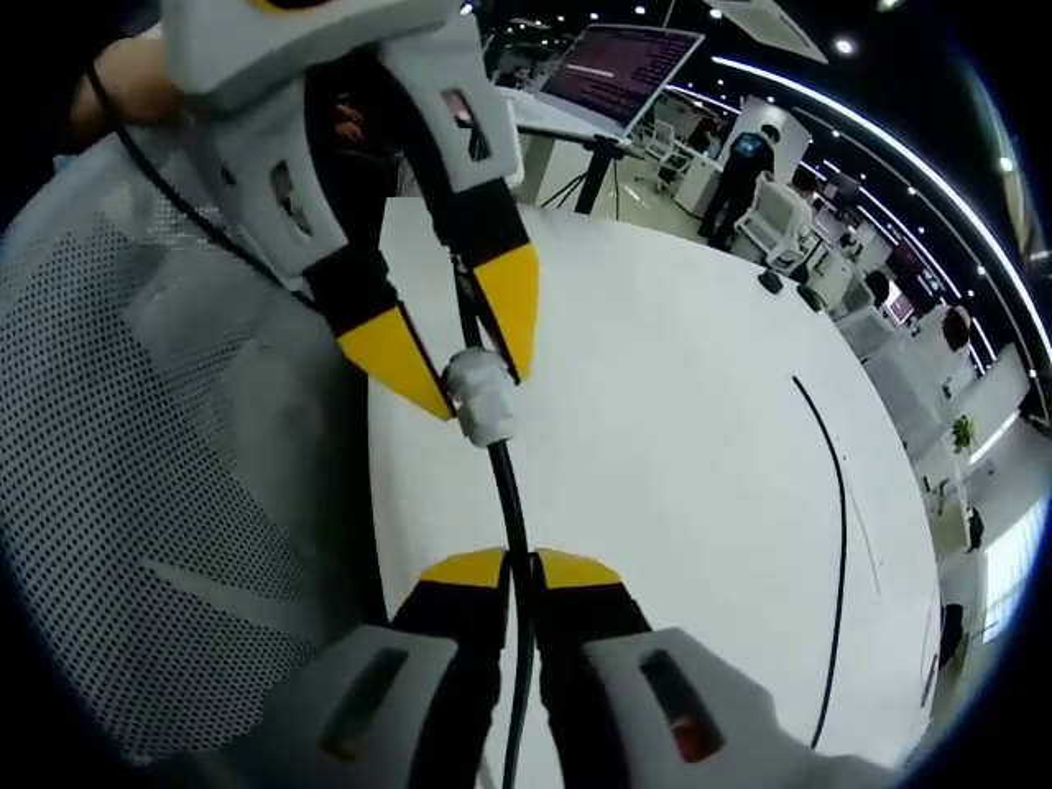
Jaw opening for the gland? No need to be exact. -> 2 cm
Longest side of the gland — how long? No need to be exact. -> 3 cm
